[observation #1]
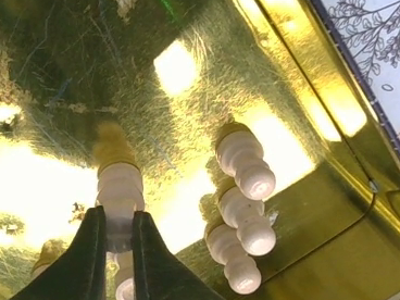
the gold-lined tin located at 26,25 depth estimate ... 138 mm
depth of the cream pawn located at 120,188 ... 149 mm
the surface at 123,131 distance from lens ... 161 mm
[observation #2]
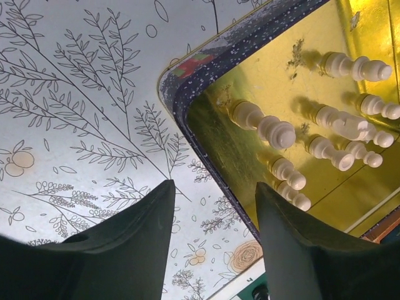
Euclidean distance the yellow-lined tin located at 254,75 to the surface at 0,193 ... 161 mm
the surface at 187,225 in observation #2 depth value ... 203 mm
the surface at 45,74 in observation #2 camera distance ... 137 mm
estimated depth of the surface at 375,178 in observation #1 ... 184 mm
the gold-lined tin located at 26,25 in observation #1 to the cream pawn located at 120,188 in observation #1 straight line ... 59 mm
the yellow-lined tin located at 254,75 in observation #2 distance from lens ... 170 mm
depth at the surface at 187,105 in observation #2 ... 108 mm
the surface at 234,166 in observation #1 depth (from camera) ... 161 mm
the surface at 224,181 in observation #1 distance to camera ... 178 mm
